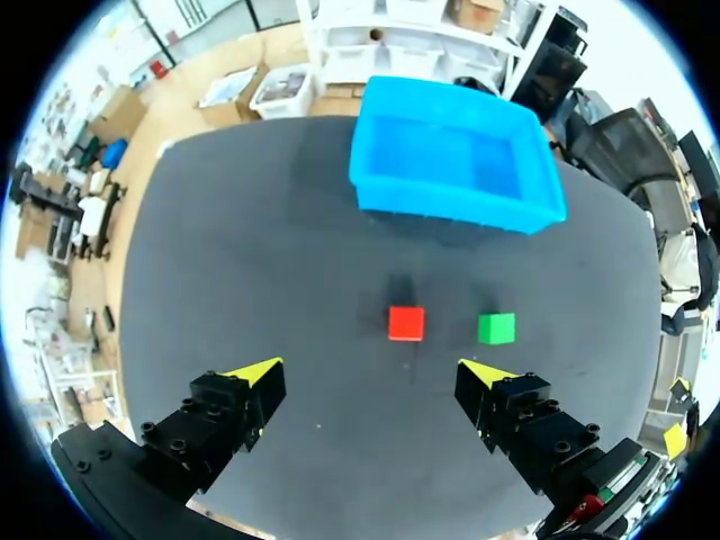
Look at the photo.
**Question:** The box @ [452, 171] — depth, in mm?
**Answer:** 264 mm

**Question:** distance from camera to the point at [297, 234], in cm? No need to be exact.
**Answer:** 25 cm

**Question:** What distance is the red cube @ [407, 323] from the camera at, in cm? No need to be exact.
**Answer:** 21 cm

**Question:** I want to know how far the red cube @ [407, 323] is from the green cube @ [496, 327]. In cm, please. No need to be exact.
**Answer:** 9 cm

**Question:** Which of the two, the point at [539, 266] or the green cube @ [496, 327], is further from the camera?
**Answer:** The point at [539, 266]

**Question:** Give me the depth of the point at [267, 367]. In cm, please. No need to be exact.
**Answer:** 10 cm

